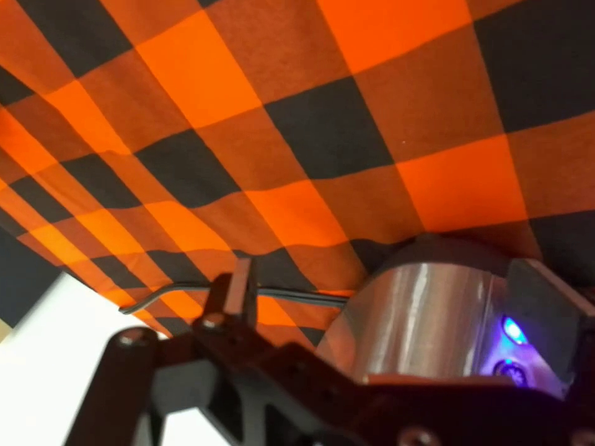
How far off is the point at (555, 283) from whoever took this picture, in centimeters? 13.8 cm
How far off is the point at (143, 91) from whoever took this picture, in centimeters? 19.9 cm
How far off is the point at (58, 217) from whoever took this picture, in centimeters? 33.4 cm
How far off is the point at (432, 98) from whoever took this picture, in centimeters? 14.8 cm
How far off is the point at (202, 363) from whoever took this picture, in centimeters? 11.0 cm
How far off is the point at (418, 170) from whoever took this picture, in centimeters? 17.2 cm
